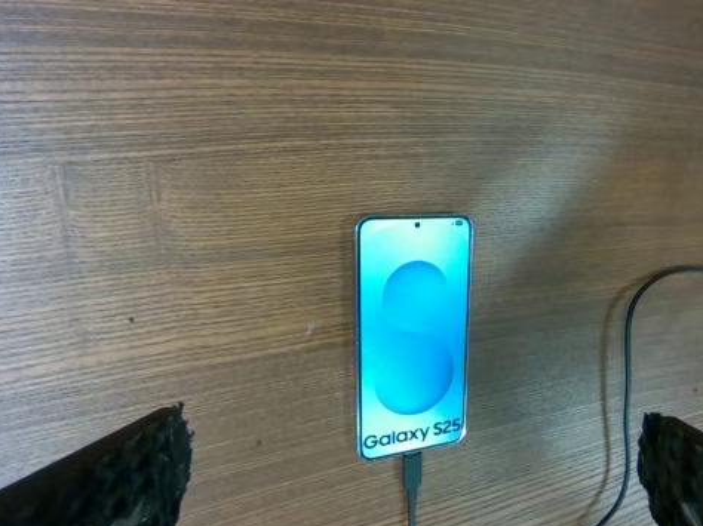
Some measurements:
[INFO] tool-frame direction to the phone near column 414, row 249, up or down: Down.
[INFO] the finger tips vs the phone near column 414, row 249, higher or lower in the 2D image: Lower.
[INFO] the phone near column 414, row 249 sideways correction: Left by 0.2 inches.
